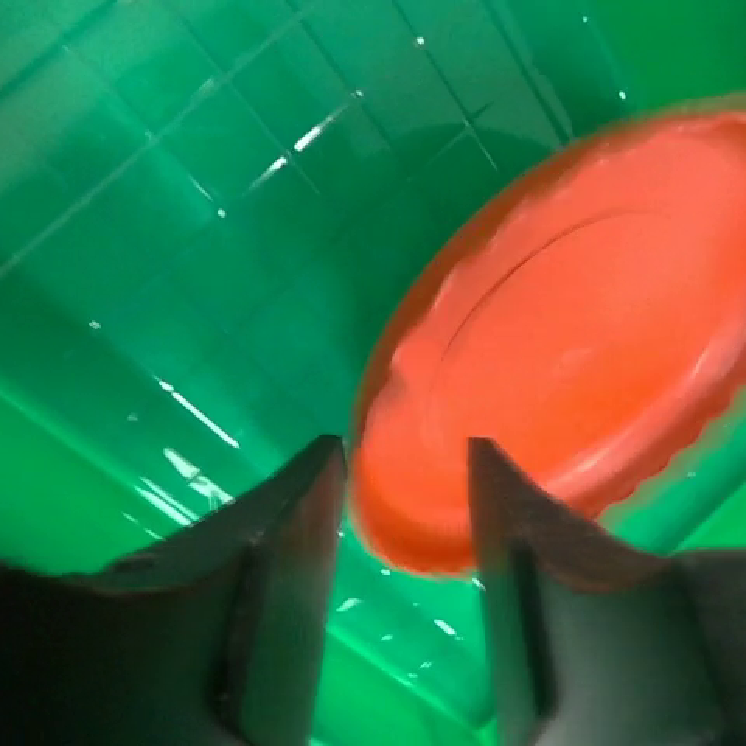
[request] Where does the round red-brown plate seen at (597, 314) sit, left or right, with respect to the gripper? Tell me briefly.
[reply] I'm going with right.
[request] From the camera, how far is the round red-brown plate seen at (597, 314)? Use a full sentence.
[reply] The round red-brown plate seen at (597, 314) sits about 20 centimetres away.
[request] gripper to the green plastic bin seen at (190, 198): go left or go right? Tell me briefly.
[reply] That's left.
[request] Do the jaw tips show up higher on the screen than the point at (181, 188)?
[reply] No.
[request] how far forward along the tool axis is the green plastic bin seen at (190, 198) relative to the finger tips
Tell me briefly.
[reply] That'd be 7 centimetres.
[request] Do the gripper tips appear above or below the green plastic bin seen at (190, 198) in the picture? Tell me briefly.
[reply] The gripper tips appear below the green plastic bin seen at (190, 198) in the picture.
